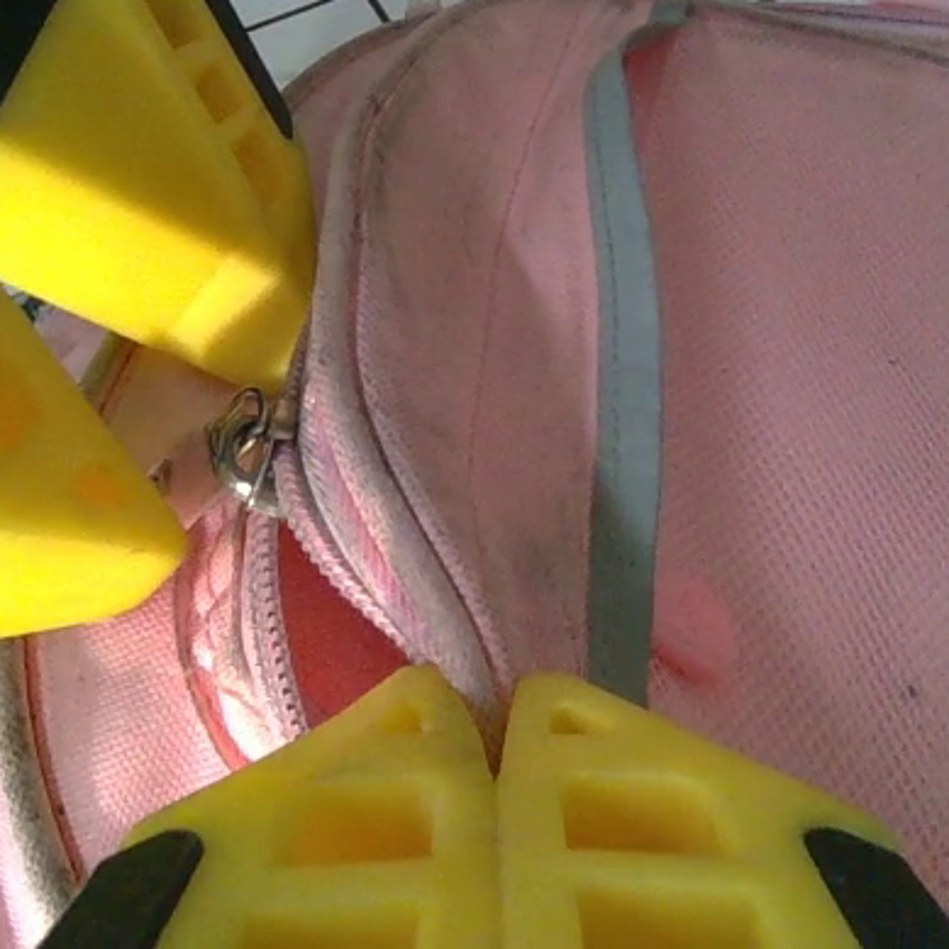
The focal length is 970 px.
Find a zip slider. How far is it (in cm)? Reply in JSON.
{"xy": [242, 437], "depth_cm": 11.3}
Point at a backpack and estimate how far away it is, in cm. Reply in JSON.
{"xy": [762, 369], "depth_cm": 18.7}
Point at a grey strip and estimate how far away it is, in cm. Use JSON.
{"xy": [623, 564], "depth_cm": 13.9}
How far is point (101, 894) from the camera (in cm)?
5.8
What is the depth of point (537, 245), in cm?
17.1
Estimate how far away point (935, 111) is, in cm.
24.0
